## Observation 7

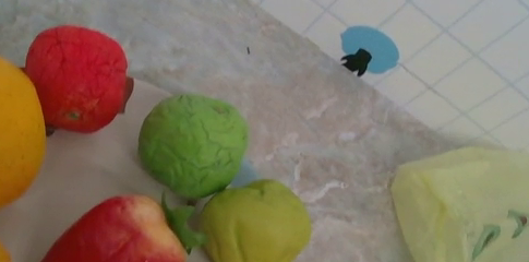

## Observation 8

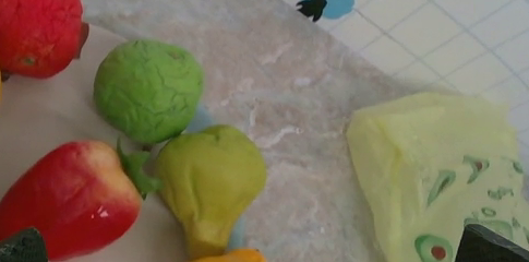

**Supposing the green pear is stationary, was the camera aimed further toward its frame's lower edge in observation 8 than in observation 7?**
yes

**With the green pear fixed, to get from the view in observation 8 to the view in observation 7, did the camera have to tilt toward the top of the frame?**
yes

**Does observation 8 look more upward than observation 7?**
no

